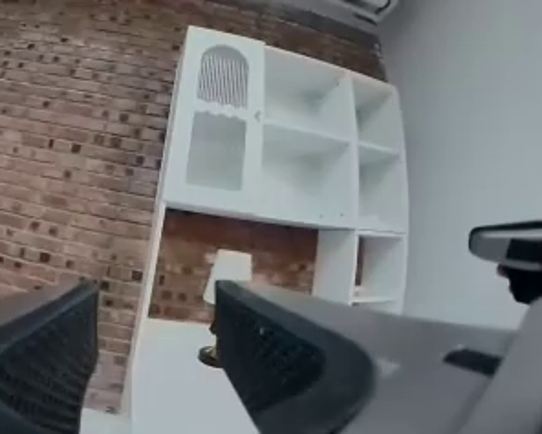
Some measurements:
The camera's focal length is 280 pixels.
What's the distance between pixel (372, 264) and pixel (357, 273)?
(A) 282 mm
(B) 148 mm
(B)
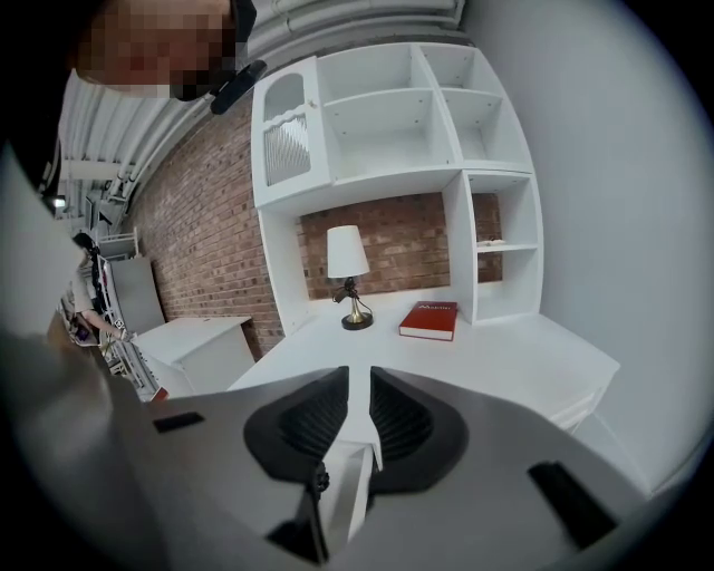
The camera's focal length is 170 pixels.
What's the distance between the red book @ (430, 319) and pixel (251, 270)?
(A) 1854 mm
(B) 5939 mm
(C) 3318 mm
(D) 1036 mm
(D)
